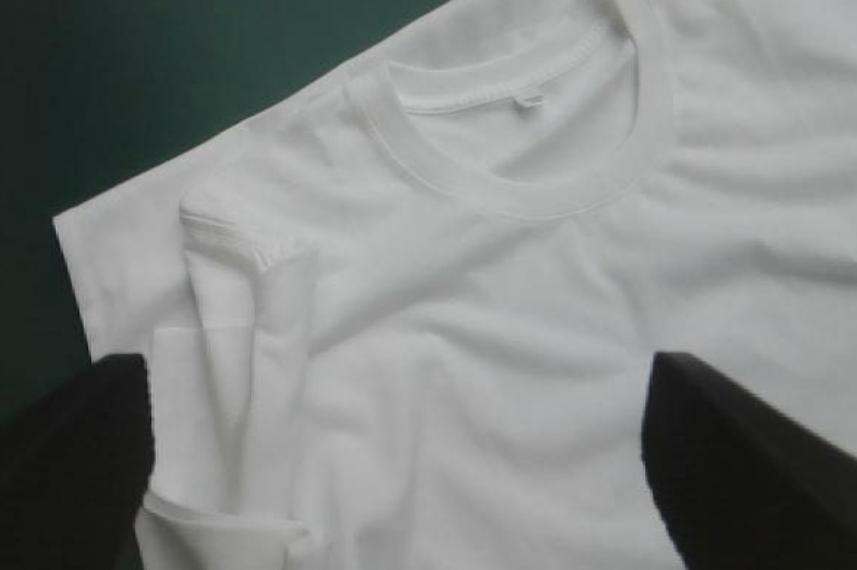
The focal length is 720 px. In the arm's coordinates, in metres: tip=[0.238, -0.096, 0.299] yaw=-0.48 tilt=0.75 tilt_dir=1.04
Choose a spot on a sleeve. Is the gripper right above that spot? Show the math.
Sleeve: at (221, 535)
Going straight down, the gripper lands at: (384, 473)
Offset right in the picture ≈ -0.068 m
Offset up in the picture ≈ -0.023 m
Picture right, in the arm's axes = (cos(yaw), sin(yaw)) = (cos(-0.48), sin(-0.48)) = (0.887, -0.462)
Picture up, in the arm's axes = (-sin(yaw), cos(yaw)) = (0.462, 0.887)
Move = offset right * picture right + offset up * picture up = -0.068 * (0.887, -0.462) + (-0.023) * (0.462, 0.887) = (-0.071, 0.011) m
Target = tip + move = (0.238, -0.096) + (-0.071, 0.011) = (0.167, -0.085) m
Distance to move = sqrt((-0.071)^2 + 0.011^2) = 0.072 m
Lined up (within 0.02 m)? 0.072 >= 0.02, so no
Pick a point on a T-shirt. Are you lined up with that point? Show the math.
T-shirt: at (447, 266)
Going straight down, the gripper lands at: (384, 473)
Offset right in the picture ≈ 0.035 m
Offset up in the picture ≈ 0.098 m
Picture right, in the arm's axes = (cos(yaw), sin(yaw)) = (cos(-0.48), sin(-0.48)) = (0.887, -0.462)
Picture up, in the arm's axes = (-sin(yaw), cos(yaw)) = (0.462, 0.887)
Move = offset right * picture right + offset up * picture up = 0.035 * (0.887, -0.462) + 0.098 * (0.462, 0.887) = (0.076, 0.071) m
Target = tip + move = (0.238, -0.096) + (0.076, 0.071) = (0.314, -0.025) m
Distance to move = sqrt(0.076^2 + 0.071^2) = 0.104 m
Lined up (within 0.02 m)? 0.104 >= 0.02, so no
